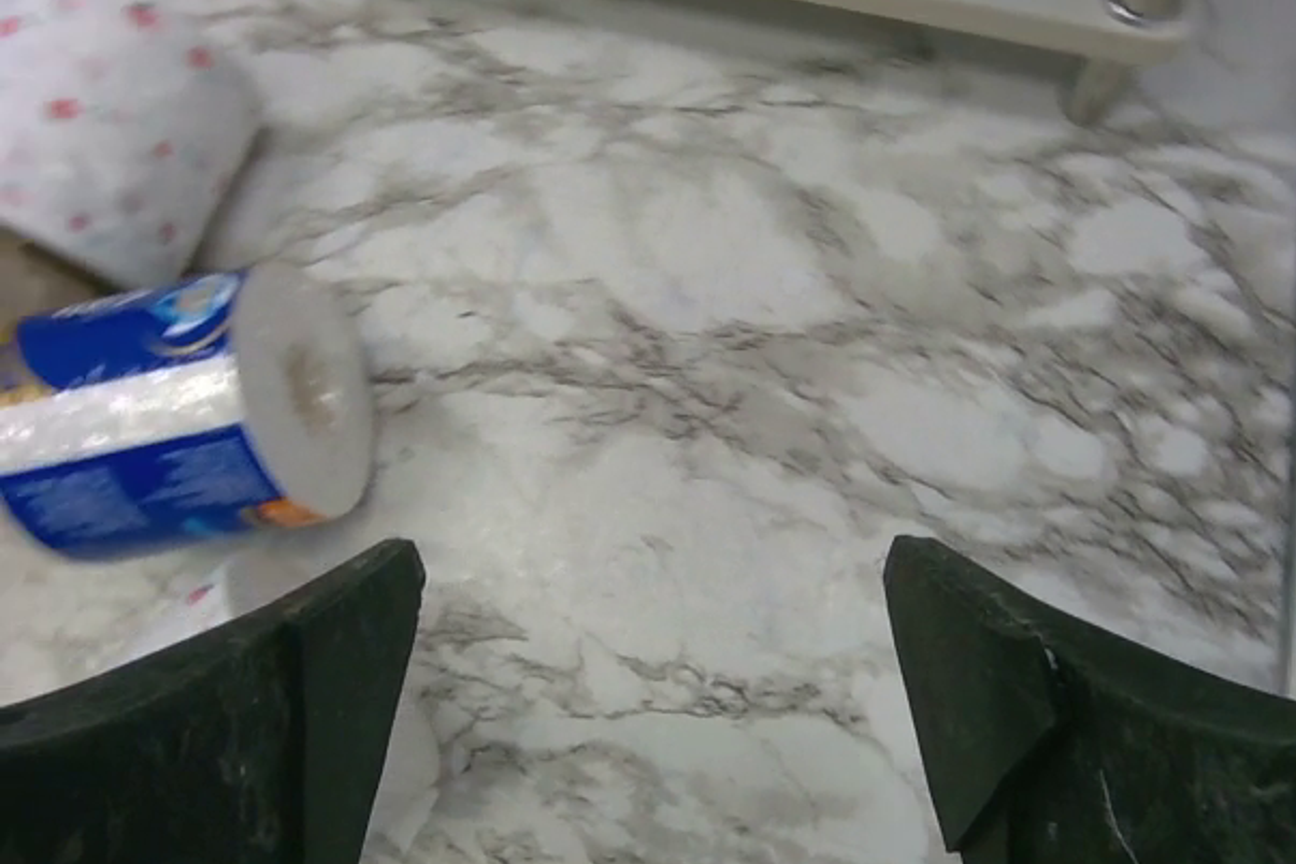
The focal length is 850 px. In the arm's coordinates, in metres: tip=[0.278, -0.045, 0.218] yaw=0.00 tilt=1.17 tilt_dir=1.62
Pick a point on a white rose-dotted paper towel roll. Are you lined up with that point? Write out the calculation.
White rose-dotted paper towel roll: at (132, 117)
Where the gripper would land if lowered vertically: (727, 636)
Offset right in the picture ≈ -0.244 m
Offset up in the picture ≈ 0.215 m
Picture right, in the arm's axes = (cos(yaw), sin(yaw)) = (cos(0.00), sin(0.00)) = (1.000, 0.000)
Picture up, in the arm's axes = (-sin(yaw), cos(yaw)) = (0.000, 1.000)
Move = offset right × picture right + offset up × picture up = -0.244 × (1.000, 0.000) + 0.215 × (0.000, 1.000) = (-0.244, 0.215) m
New position = tip + move = (0.278, -0.045) + (-0.244, 0.215) = (0.034, 0.170) m
Distance to move = √((-0.244)² + 0.215²) = 0.325 m
Lined up (within 0.02 m)? 0.325 ≥ 0.02, so no
